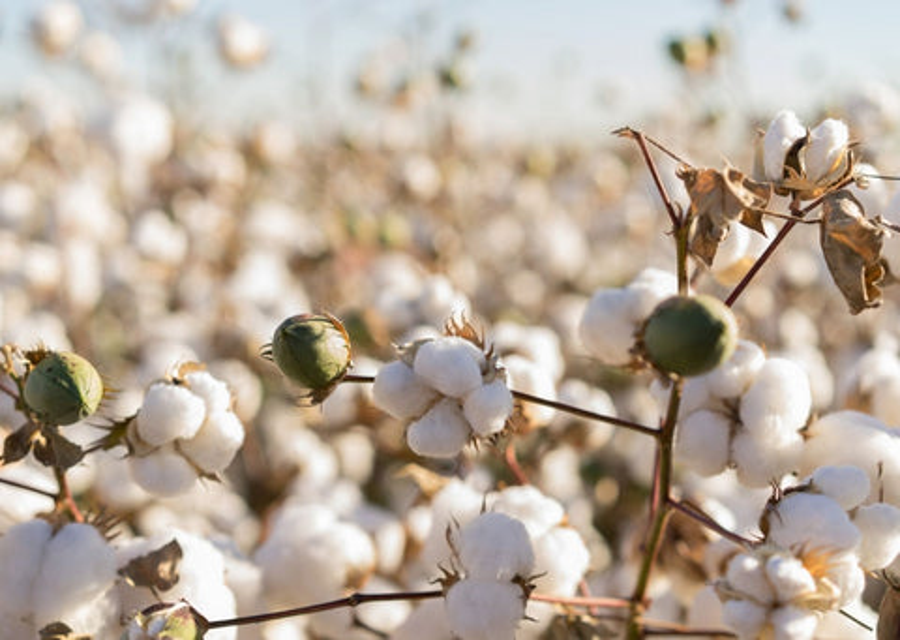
Prompt: Planning a pinch grasp on the seed pod near (689, 335): how wide is it? Give it in millimetres. A rough figure will do.
Response: 37 millimeters

Prompt: Between the brown withered leaf near (852, 250) and the cluster of cotton bolls near (745, 417), how far is it? Give it in millimetres. A rough figure will do.
Response: 89 millimeters

Prompt: The cluster of cotton bolls near (745, 417) — how wide is it in reality? Give it in millimetres. A rough figure will do.
Response: 67 millimeters

Prompt: What's the distance between the twig near (325, 607) and the open cotton boll near (74, 577)? Give it in millimetres. A rough figure will do.
Response: 123 millimeters

Prompt: How wide is the twig near (325, 607) from the gripper's point of view? Give it in millimetres. A rough figure will do.
Response: 3 millimeters

